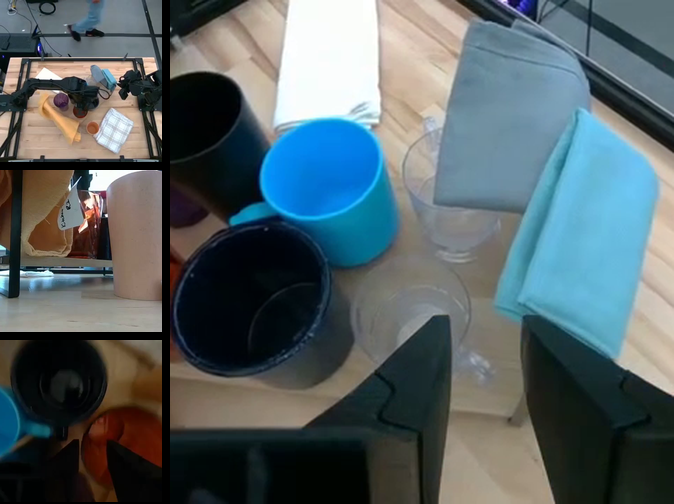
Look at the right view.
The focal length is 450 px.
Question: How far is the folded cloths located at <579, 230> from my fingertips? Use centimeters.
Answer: Close to 13.3 cm.

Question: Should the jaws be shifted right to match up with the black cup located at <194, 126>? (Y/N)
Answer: N.

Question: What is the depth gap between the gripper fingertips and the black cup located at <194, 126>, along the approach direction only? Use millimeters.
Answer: About 241 mm, forward only.

